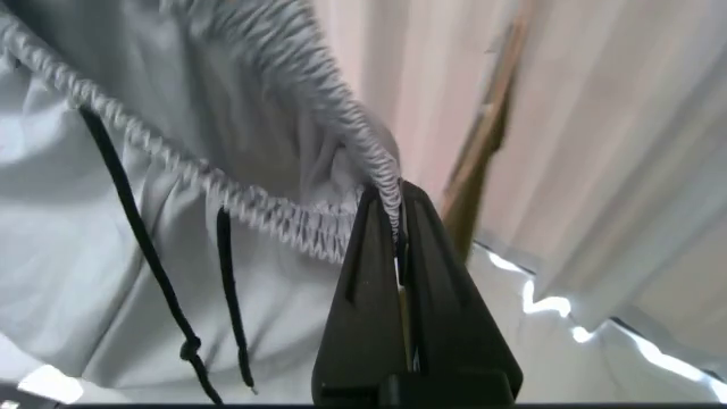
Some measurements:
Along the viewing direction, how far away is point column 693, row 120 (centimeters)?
79.3 centimeters
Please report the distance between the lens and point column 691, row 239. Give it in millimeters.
922 millimeters
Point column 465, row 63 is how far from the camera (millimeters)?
1088 millimeters
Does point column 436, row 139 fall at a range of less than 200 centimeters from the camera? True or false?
true
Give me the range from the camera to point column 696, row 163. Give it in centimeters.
82.7 centimeters
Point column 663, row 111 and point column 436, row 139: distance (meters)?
0.646 meters
